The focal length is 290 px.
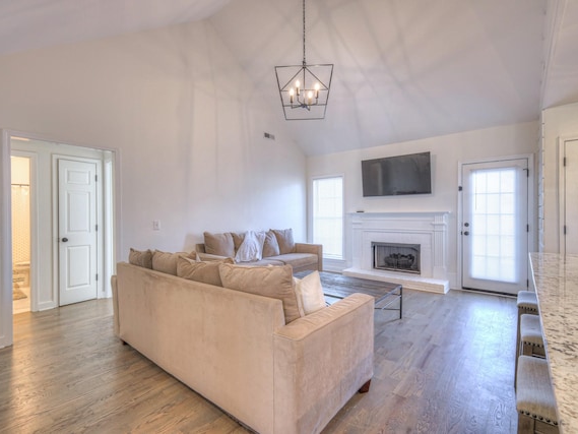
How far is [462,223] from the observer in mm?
4800

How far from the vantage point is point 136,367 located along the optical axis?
7.92ft

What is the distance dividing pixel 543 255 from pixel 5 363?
4.45 m

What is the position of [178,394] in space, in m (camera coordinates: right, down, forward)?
(-0.77, 1.24, 2.05)

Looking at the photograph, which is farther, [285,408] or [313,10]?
[313,10]

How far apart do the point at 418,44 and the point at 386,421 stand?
4120 millimetres

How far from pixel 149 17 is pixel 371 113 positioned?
11.5 ft

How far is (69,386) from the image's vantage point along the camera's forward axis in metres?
2.14

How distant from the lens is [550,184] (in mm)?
3434

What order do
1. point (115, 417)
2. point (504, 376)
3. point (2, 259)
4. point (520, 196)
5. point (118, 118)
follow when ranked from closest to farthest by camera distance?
point (115, 417)
point (504, 376)
point (2, 259)
point (118, 118)
point (520, 196)

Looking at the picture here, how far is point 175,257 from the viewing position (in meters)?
2.38

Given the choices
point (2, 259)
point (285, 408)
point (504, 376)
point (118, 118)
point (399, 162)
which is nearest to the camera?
point (285, 408)

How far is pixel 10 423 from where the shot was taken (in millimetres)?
1776

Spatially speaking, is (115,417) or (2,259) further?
(2,259)

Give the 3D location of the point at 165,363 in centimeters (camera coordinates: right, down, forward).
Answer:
(-95, 112, 225)

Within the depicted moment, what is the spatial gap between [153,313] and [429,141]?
493 centimetres

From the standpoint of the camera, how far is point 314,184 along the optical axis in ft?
21.8

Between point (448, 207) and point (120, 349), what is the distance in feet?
16.3

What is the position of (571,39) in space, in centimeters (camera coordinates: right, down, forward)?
(212, -133, 222)

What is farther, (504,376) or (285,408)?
(504,376)

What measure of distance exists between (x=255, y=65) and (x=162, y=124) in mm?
2042

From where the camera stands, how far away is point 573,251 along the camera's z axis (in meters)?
3.32

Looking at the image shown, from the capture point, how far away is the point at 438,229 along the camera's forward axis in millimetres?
4916
